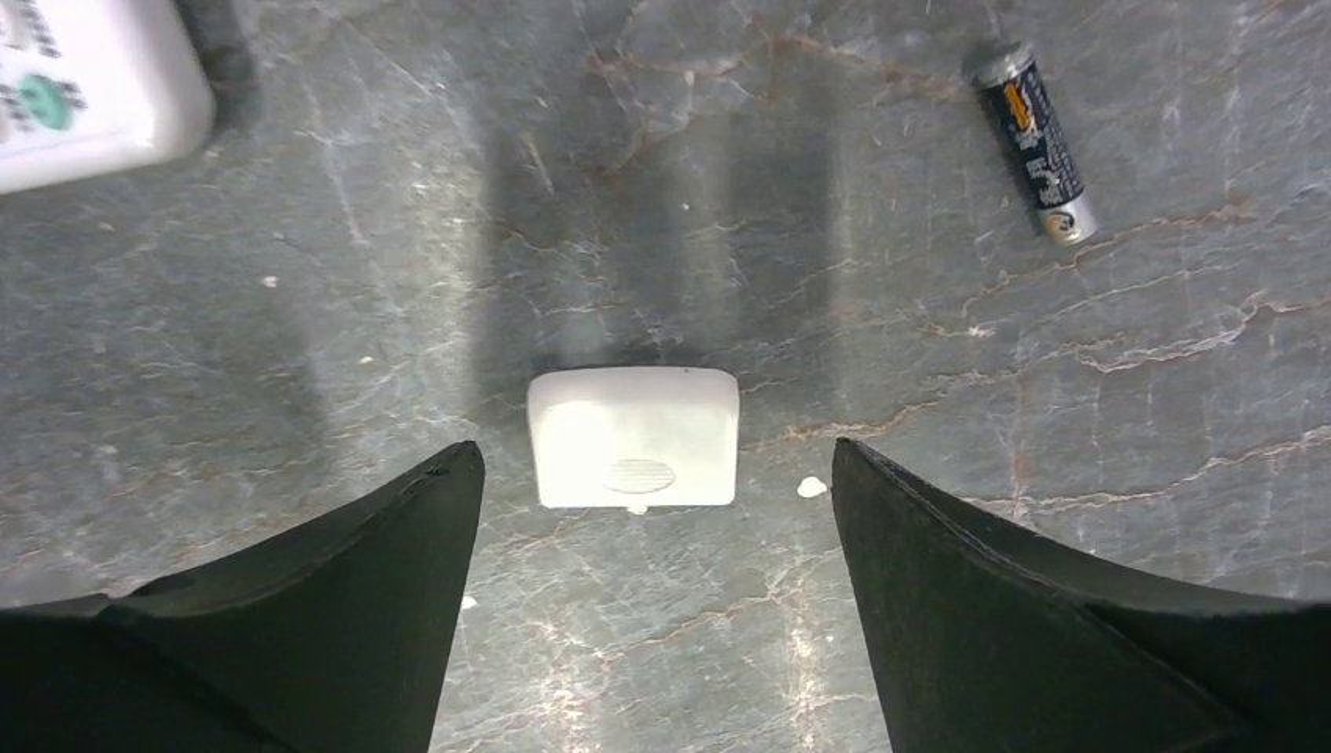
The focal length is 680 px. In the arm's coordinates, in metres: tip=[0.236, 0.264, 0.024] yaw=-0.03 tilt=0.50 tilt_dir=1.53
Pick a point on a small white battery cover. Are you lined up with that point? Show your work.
Small white battery cover: pixel (633, 436)
Going straight down, the gripper lands at: (656, 434)
Gap right in the picture ≈ -0.005 m
Gap up in the picture ≈ 0.000 m
Picture right, in the arm's axes = (cos(yaw), sin(yaw)) = (cos(-0.03), sin(-0.03)) = (1.000, -0.030)
Picture up, in the arm's axes = (-sin(yaw), cos(yaw)) = (0.030, 1.000)
Move = gap right × picture right + gap up × picture up = -0.005 × (1.000, -0.030) + 0.000 × (0.030, 1.000) = (-0.005, 0.000) m
Target = tip + move = (0.236, 0.264) + (-0.005, 0.000) = (0.231, 0.264) m
Length of the move = √((-0.005)² + 0.000²) = 0.005 m
Lined up (within 0.02 m)? 0.005 < 0.02, so yes
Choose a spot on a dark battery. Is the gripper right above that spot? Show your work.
Dark battery: pixel (1035, 140)
Going straight down, the gripper lands at: (656, 434)
Gap right in the picture ≈ 0.075 m
Gap up in the picture ≈ 0.065 m
Picture right, in the arm's axes = (cos(yaw), sin(yaw)) = (cos(-0.03), sin(-0.03)) = (1.000, -0.030)
Picture up, in the arm's axes = (-sin(yaw), cos(yaw)) = (0.030, 1.000)
Move = gap right × picture right + gap up × picture up = 0.075 × (1.000, -0.030) + 0.065 × (0.030, 1.000) = (0.077, 0.063) m
Target = tip + move = (0.236, 0.264) + (0.077, 0.063) = (0.313, 0.327) m
Length of the move = √(0.077² + 0.063²) = 0.099 m
Lined up (within 0.02 m)? 0.099 ≥ 0.02, so no
